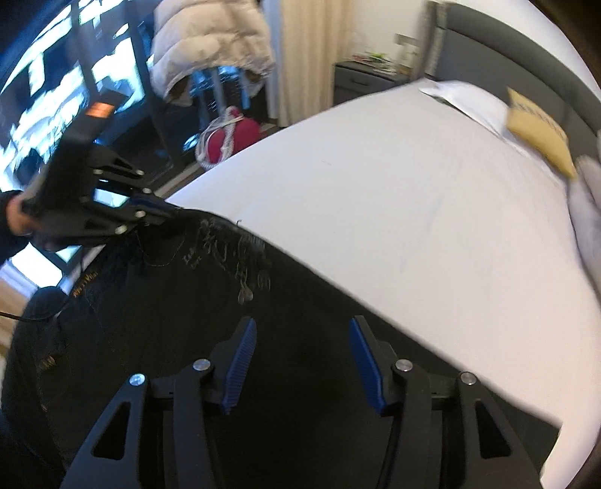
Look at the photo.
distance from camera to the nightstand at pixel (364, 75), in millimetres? 1030 millimetres.
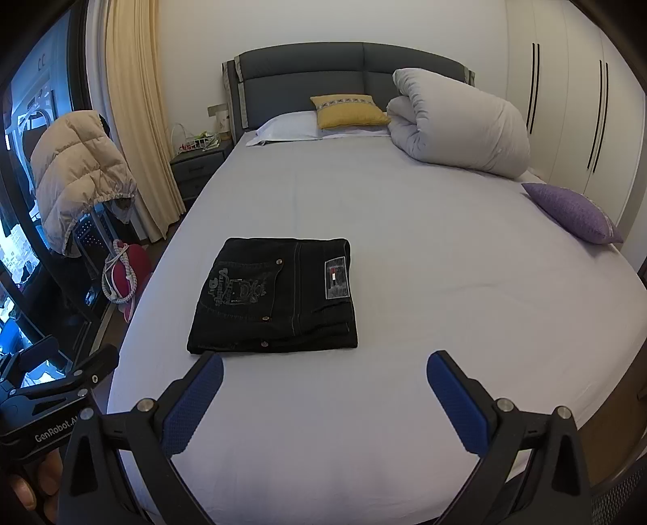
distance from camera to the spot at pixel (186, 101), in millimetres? 1352 millimetres.
